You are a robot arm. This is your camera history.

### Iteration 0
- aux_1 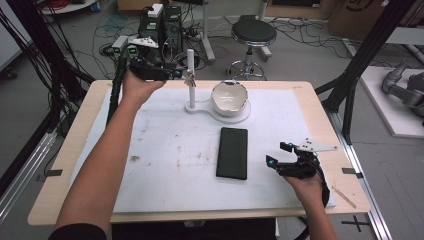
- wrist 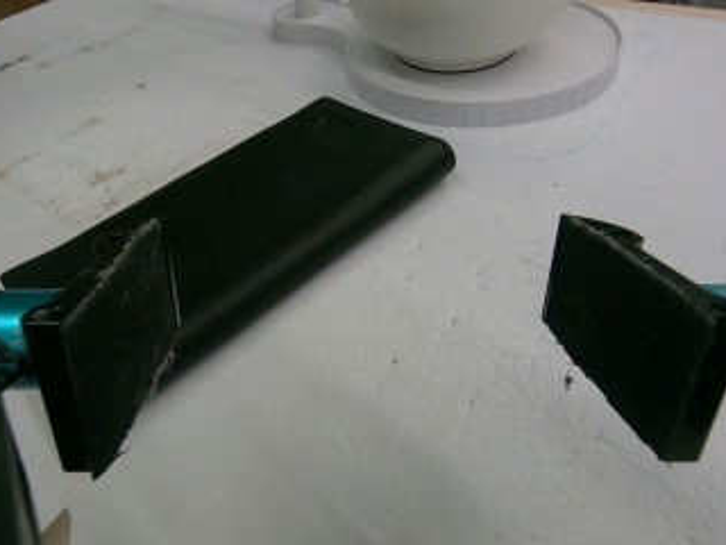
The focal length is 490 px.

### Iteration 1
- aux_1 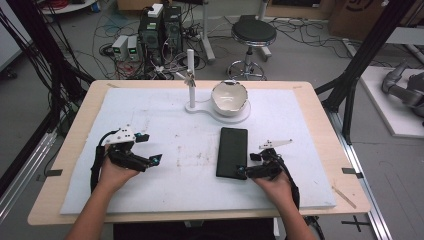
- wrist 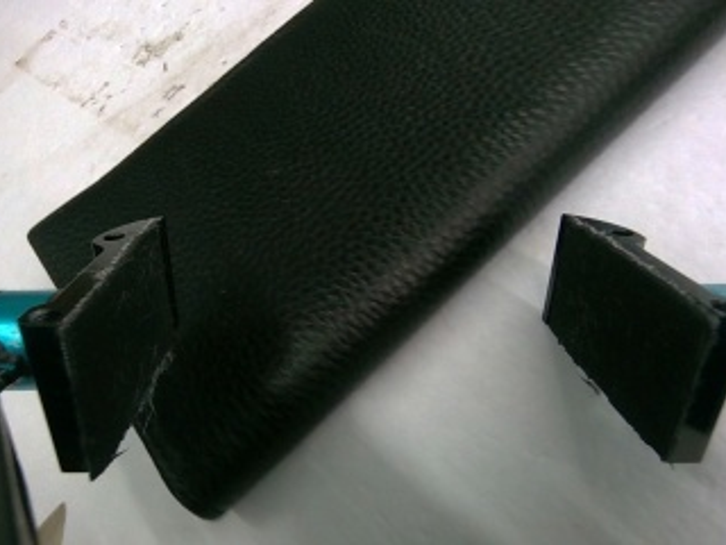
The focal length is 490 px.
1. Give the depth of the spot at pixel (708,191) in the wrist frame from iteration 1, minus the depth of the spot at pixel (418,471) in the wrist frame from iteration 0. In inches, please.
-1.5
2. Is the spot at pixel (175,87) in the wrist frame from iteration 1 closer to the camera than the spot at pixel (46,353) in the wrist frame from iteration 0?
No
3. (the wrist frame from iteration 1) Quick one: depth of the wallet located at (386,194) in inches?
4.2
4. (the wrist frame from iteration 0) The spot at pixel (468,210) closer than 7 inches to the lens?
No
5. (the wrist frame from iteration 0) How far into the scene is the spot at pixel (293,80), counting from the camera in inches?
13.2
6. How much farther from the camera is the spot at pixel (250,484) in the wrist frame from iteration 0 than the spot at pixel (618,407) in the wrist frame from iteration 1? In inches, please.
2.8
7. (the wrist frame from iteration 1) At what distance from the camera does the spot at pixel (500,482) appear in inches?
3.6
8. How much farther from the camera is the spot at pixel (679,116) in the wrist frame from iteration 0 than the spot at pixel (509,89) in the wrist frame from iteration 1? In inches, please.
6.0
